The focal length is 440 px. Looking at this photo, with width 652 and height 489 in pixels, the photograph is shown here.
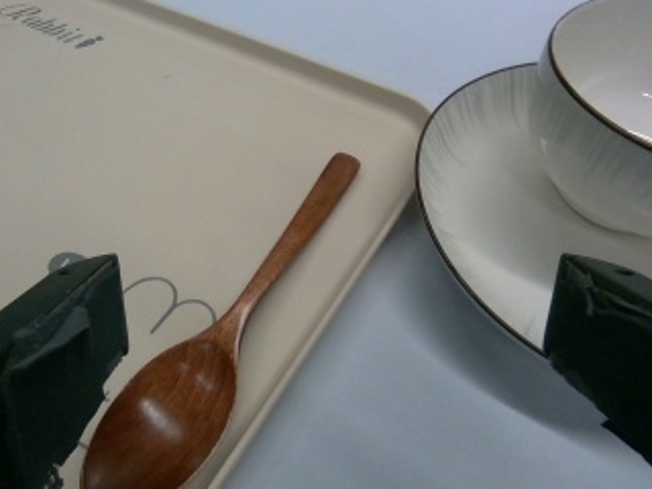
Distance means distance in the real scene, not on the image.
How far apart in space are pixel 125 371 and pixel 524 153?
0.219 m

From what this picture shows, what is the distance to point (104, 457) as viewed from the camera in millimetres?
141

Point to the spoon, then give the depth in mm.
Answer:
[274, 265], 197 mm

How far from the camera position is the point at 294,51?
298mm

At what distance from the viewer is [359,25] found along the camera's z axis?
318 mm

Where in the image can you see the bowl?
[640,123]

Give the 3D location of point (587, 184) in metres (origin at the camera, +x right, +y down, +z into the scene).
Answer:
(0.100, -0.023, 0.175)

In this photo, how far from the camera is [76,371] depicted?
69mm

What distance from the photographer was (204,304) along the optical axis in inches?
7.59

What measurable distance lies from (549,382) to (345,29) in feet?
0.844

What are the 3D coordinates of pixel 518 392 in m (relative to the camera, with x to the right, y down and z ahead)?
(0.075, 0.058, 0.179)

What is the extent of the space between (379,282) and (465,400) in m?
0.060

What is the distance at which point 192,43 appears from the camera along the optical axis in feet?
0.979

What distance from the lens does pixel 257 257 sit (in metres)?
0.207

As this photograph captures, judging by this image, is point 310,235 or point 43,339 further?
point 310,235

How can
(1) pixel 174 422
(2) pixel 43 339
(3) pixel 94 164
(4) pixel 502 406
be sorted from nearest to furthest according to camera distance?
(2) pixel 43 339 < (1) pixel 174 422 < (4) pixel 502 406 < (3) pixel 94 164

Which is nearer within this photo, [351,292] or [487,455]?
[487,455]

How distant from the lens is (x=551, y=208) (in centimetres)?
22.0

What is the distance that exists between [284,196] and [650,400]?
0.585 ft

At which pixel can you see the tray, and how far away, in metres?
[172,131], 0.252 metres
